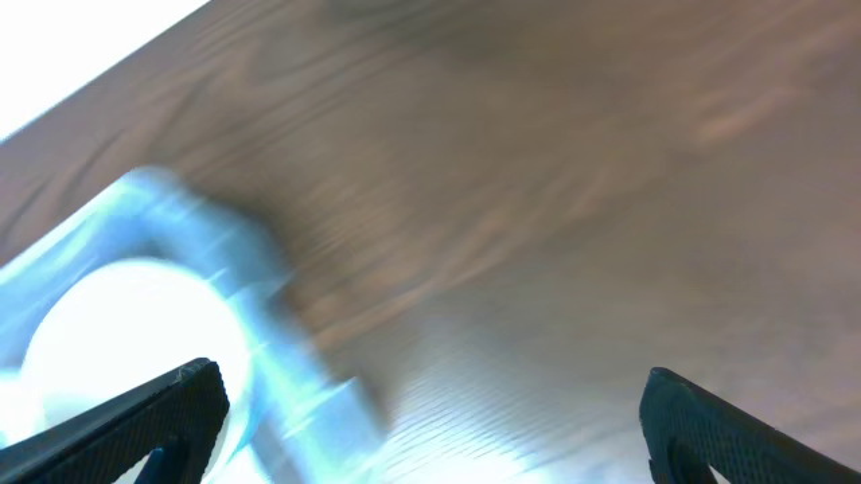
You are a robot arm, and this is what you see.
Q1. How far would the fingers have to move in a straight line to touch the container located at (160,296), in inches? Return JSON.
A1. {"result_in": 11.9}

